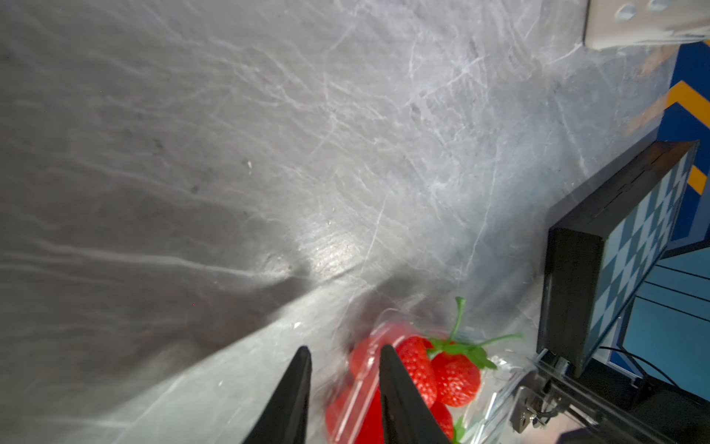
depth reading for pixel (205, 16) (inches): 3
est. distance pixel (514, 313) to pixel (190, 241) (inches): 11
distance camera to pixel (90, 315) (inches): 3
